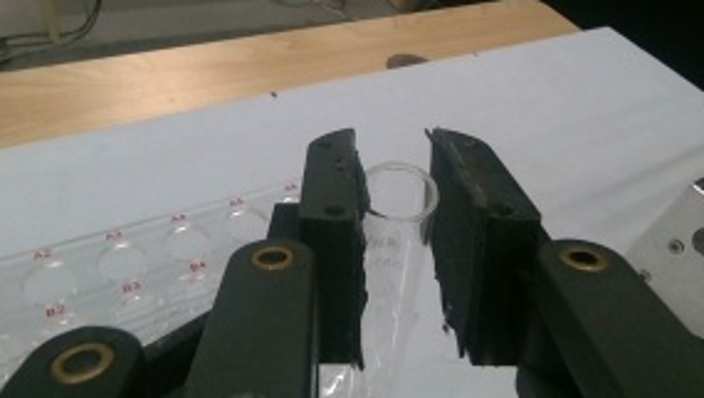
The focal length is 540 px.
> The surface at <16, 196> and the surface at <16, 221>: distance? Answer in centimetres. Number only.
1.7
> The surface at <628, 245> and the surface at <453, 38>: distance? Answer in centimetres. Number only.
27.4
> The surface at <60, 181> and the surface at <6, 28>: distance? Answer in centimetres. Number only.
147.8
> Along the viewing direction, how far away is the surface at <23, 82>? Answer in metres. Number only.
0.369
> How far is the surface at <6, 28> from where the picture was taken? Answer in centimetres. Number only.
144.2
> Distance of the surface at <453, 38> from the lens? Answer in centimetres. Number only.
53.3
